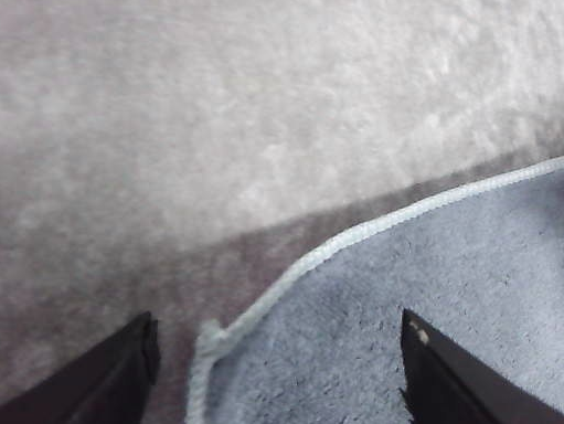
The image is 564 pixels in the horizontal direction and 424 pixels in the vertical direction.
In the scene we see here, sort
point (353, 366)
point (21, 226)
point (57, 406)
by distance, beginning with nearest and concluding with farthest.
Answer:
point (57, 406), point (21, 226), point (353, 366)

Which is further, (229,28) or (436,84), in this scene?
(436,84)

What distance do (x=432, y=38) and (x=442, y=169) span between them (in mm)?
59

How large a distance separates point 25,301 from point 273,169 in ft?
0.26

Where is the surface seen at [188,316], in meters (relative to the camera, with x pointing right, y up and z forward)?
(-0.025, -0.028, 0.136)

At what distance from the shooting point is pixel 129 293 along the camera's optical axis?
12.6 centimetres

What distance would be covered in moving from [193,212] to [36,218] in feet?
0.13

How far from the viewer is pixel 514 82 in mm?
266

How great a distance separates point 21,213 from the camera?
0.11 m

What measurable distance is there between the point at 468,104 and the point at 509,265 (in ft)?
0.26

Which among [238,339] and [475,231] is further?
[475,231]

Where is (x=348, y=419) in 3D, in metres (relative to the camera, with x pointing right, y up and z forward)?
(0.022, -0.068, 0.167)

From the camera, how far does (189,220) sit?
139 mm

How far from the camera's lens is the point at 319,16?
0.18m

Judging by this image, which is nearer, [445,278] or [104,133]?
[104,133]

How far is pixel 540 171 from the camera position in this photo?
24.8 centimetres

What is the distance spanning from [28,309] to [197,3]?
9.6 cm

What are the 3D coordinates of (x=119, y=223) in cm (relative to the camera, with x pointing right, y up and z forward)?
(-4.1, -0.3, 12.7)

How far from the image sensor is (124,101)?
13.1 cm

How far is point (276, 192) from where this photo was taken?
0.16 m

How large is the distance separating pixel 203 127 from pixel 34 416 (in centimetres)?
8.9

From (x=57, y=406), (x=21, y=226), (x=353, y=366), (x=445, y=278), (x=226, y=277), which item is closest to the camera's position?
(x=57, y=406)

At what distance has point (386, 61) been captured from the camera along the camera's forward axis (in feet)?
0.66
